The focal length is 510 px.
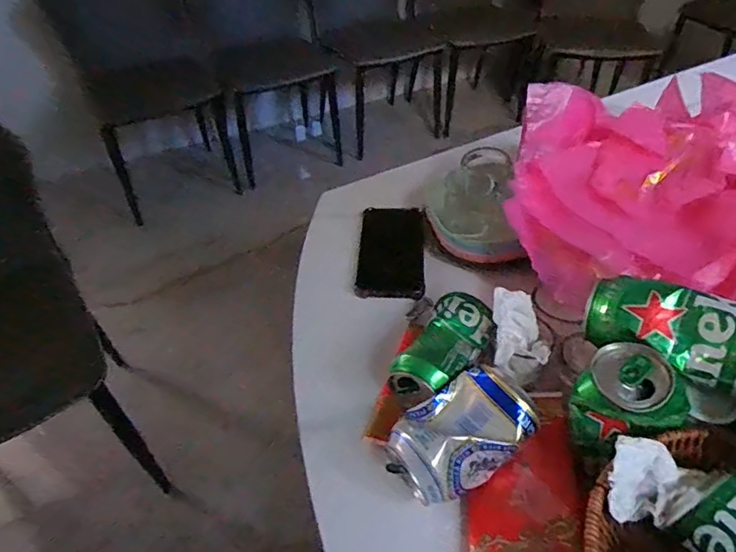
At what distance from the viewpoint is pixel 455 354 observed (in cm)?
42.7

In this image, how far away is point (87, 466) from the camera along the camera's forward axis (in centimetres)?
133.4

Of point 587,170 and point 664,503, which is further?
point 587,170

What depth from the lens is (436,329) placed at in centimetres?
44.0

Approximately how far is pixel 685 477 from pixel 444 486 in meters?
0.161

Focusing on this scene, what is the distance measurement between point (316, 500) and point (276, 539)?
87.9 cm

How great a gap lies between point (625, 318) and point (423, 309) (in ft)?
0.708

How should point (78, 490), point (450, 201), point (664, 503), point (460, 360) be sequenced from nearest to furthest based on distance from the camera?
1. point (664, 503)
2. point (460, 360)
3. point (450, 201)
4. point (78, 490)

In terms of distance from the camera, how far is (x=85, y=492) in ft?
4.260

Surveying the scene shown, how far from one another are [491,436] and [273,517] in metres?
0.978

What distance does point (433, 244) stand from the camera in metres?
0.607

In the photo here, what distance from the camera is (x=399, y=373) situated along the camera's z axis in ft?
1.405

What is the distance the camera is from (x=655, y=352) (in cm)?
35.1

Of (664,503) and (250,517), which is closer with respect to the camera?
(664,503)

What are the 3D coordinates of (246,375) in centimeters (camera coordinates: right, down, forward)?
(-33.7, 27.5, 140.0)

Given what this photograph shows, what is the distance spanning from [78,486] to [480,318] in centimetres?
134.1

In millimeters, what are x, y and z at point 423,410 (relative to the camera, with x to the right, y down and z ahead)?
(44, 106, 399)

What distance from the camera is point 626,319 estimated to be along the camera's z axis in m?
0.376

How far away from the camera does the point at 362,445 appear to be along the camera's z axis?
43.3 centimetres

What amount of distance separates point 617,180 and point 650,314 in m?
0.181

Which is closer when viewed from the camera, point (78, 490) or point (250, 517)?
point (250, 517)

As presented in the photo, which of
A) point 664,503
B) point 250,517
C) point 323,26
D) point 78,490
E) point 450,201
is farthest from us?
point 323,26

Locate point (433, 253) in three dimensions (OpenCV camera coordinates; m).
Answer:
(0.077, -0.027, 0.598)
